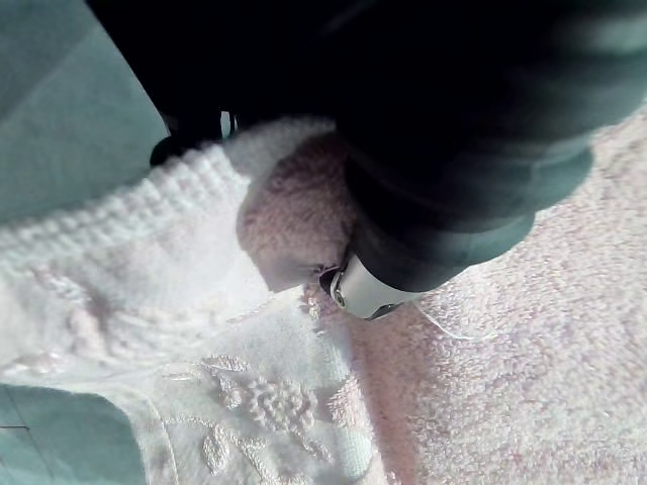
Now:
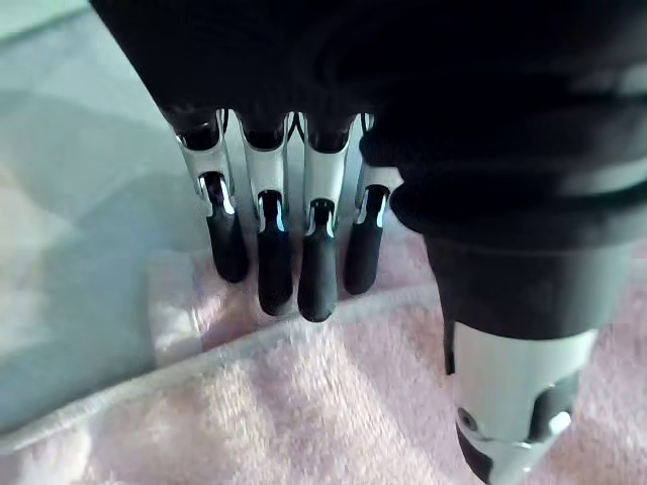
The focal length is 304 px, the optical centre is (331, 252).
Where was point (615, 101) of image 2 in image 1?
moved
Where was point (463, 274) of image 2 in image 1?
on the gripper
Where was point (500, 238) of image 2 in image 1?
on the gripper
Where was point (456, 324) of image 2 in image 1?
on the gripper
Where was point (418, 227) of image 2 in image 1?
on the gripper
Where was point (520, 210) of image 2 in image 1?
on the gripper
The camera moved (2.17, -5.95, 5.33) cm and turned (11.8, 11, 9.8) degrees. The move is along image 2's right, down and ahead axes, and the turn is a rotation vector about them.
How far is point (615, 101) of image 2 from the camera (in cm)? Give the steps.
In image 1: it moved, so can't triangulate
Depth by eye ~ 4.6 cm
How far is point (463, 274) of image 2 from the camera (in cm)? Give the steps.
In image 1: it moves with the camera, so can't triangulate
Depth by eye ~ 5.4 cm
